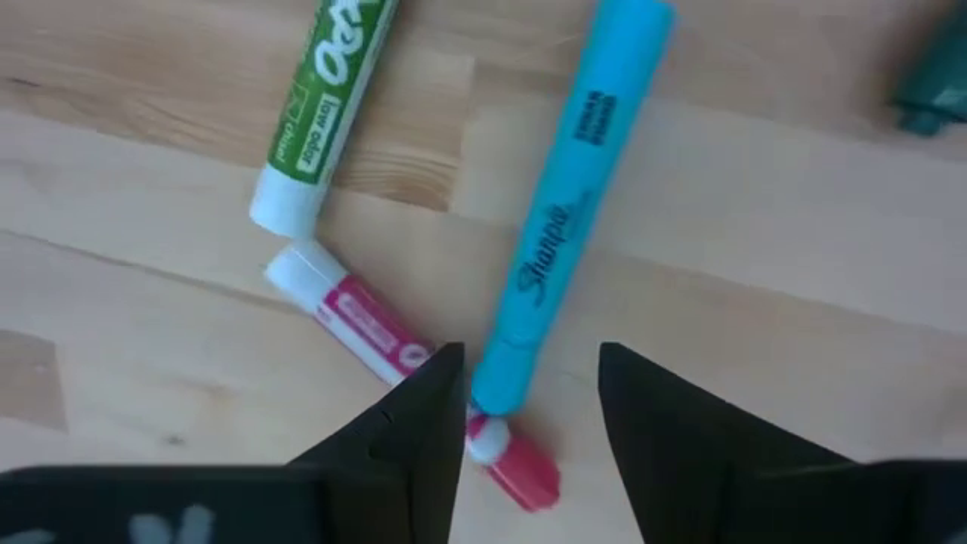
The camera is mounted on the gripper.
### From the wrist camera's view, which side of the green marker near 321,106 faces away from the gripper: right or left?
left

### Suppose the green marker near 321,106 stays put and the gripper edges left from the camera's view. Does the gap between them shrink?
yes

